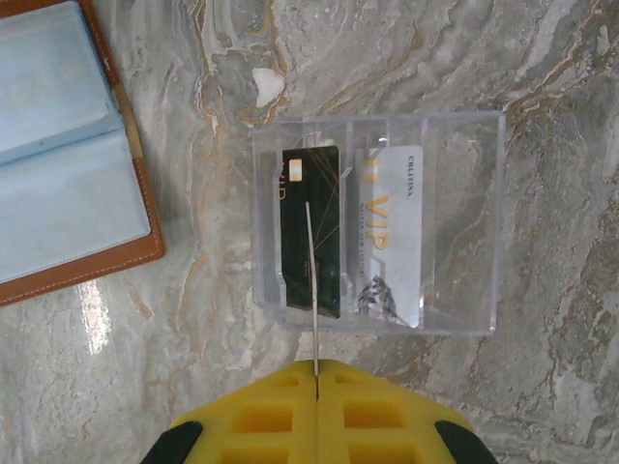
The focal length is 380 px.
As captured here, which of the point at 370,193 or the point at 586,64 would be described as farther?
the point at 586,64

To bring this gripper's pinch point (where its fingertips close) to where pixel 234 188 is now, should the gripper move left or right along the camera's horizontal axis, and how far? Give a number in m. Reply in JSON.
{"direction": "left", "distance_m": 0.046}

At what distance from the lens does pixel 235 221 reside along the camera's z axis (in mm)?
224

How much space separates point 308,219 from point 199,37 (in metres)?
0.121

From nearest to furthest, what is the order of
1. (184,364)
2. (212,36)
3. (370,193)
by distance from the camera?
(370,193), (212,36), (184,364)

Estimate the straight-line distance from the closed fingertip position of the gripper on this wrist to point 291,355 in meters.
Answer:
0.150

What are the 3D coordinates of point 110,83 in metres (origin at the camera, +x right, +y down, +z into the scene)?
(-0.110, -0.082, 0.206)

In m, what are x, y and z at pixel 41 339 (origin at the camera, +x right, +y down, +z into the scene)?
(-0.162, 0.065, 0.224)

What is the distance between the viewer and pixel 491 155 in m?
0.230

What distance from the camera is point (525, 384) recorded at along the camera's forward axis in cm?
25.1

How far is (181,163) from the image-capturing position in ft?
0.714

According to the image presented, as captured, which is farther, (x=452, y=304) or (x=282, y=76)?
(x=452, y=304)

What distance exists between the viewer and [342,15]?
0.213 m

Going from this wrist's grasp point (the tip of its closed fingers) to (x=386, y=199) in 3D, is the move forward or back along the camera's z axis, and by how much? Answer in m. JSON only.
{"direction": "forward", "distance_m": 0.089}

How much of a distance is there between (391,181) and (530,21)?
5.58 inches

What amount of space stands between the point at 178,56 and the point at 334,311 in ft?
0.538

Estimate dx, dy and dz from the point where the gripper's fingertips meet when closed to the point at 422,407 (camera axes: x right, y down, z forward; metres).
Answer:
(0.018, -0.005, -0.027)

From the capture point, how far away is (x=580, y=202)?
238 mm

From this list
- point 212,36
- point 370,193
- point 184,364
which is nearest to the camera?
point 370,193

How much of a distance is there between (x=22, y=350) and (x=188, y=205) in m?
0.133

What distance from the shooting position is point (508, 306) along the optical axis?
24.3 centimetres

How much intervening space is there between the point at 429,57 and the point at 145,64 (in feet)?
0.534

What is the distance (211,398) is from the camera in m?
0.237

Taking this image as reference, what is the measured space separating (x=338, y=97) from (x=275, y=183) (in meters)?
0.062

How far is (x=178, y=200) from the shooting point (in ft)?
0.722

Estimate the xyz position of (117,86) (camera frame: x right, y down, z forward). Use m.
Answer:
(-0.107, -0.081, 0.208)
